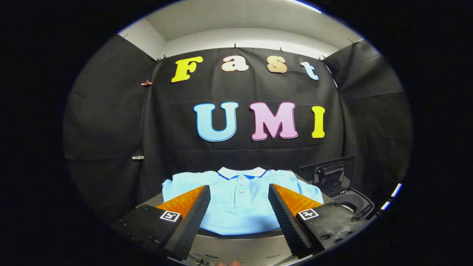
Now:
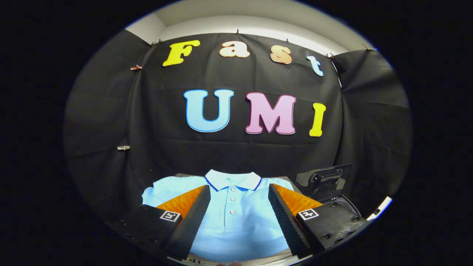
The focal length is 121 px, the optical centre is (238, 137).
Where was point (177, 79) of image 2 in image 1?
[186, 95]
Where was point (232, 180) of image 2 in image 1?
[241, 172]
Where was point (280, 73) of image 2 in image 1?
[278, 82]
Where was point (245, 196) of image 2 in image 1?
[252, 181]
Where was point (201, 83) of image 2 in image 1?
[208, 97]
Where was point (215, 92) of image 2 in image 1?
[222, 105]
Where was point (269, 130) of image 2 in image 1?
[273, 136]
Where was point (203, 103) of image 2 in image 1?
[211, 115]
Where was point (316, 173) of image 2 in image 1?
[319, 166]
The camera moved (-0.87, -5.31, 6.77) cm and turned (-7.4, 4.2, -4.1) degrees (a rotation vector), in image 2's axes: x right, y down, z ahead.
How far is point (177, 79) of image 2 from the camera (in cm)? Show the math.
Match in image 1: (186, 95)
Lens distortion: too large to triangulate
Estimated depth ≈ 65.5 cm
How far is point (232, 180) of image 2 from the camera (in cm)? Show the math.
Match in image 1: (241, 172)
Lens distortion: too large to triangulate
Estimated depth ≈ 30.3 cm
